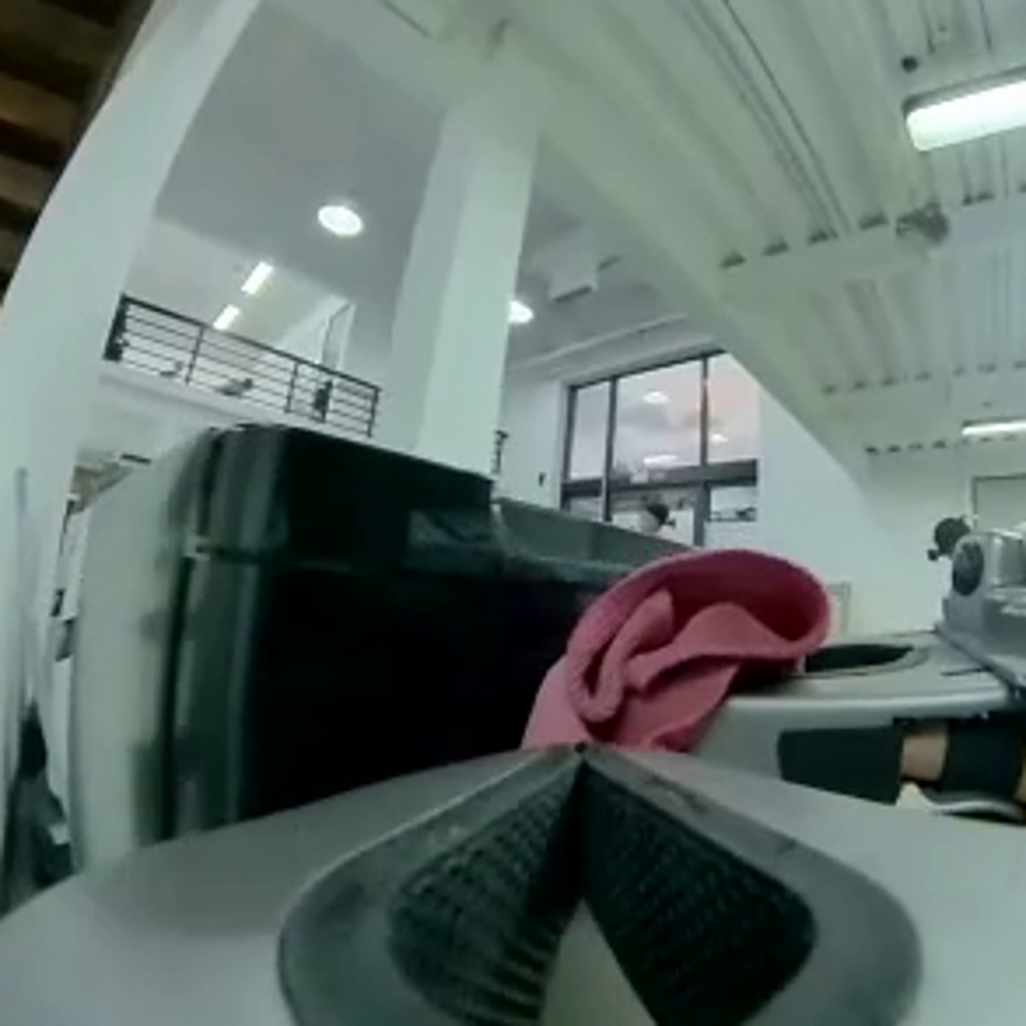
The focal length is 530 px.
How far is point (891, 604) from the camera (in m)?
4.94
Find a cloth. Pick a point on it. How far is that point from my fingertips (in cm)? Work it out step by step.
Where the fingertips would meet: at (606, 730), depth ≈ 11.0 cm
Cloth: at (677, 639), depth ≈ 14.4 cm
Forward = object depth − fingertip depth = 14.4 − 11.0 = 3.4 cm
Right of the fingertips ≈ 2.2 cm
Down from the fingertips ≈ -1.1 cm
Distance = √(forward² + right² + down²) = √(3.4² + 2.2² + (-1.1)²) = 4.2 cm
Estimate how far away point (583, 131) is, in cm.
172.6
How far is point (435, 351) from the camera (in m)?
1.20
